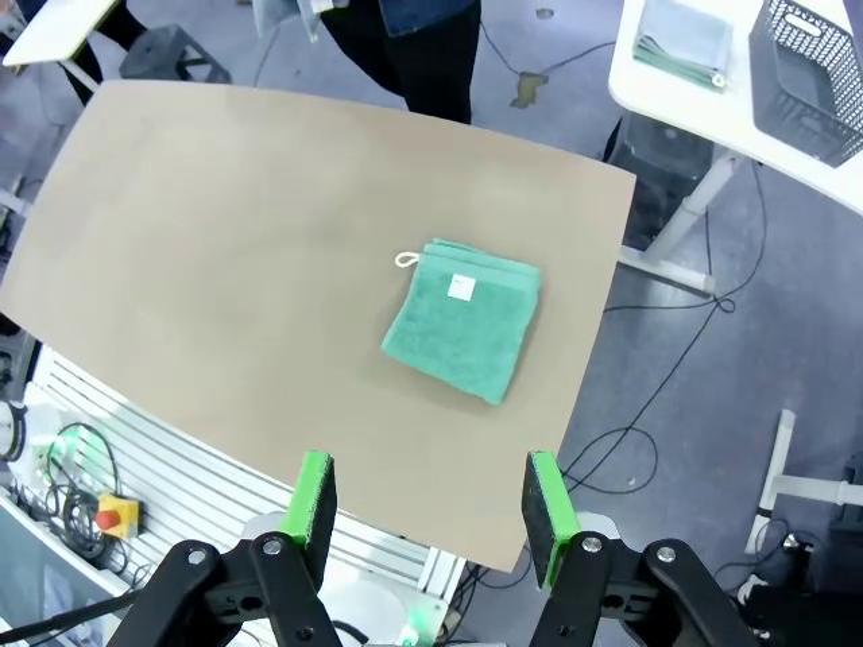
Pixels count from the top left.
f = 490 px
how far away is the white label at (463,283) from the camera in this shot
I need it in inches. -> Somewhere near 25.5 in.
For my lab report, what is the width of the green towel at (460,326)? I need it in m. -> It measures about 0.160 m.
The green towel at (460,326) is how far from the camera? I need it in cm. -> It's 63.0 cm away.
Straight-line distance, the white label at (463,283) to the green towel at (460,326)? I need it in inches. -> approx 2.4 in
